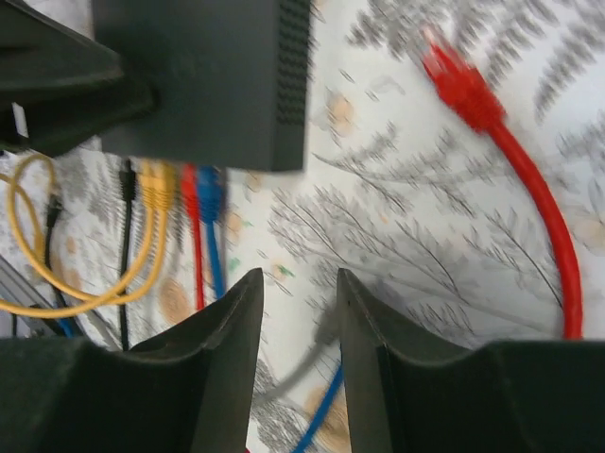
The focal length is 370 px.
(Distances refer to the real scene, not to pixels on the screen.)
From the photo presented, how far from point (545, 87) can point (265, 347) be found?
0.614 ft

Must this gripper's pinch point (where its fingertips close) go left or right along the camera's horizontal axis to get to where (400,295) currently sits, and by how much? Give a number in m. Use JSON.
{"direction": "right", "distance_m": 0.044}

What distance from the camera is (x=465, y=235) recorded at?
14.3 cm

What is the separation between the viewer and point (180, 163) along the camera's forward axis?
0.22m

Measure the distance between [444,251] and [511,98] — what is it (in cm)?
6.0

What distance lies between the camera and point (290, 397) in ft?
0.72

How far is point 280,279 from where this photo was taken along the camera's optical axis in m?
0.21

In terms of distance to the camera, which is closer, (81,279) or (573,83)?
(573,83)

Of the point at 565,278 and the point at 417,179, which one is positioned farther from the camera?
the point at 417,179

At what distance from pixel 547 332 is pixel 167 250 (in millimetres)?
231

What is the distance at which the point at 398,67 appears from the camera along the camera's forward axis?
14.8 cm

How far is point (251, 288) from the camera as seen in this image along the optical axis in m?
0.12

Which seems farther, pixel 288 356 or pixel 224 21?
pixel 288 356

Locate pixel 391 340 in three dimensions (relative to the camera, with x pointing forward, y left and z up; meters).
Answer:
(0.079, -0.019, -0.023)

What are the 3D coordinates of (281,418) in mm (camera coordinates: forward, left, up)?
(226, 13, -115)

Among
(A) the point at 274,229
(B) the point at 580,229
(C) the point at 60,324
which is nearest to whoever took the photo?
(B) the point at 580,229

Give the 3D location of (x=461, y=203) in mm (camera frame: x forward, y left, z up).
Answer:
(142, -61, 11)

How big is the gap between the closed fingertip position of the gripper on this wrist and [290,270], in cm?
5.2

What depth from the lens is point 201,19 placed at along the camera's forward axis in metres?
0.17

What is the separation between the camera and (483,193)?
0.449ft

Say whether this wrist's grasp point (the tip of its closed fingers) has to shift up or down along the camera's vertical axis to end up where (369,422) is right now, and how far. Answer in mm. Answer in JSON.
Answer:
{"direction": "down", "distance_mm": 21}

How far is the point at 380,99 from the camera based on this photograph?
15.4 centimetres

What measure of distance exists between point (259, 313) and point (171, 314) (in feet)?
0.56

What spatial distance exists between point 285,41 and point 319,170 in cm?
5.8

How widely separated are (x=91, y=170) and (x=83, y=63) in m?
0.17

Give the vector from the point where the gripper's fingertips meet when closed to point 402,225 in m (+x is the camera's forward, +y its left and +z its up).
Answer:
(0.009, -0.044, 0.022)

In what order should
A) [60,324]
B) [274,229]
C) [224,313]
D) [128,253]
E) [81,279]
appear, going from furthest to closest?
[60,324], [81,279], [128,253], [274,229], [224,313]
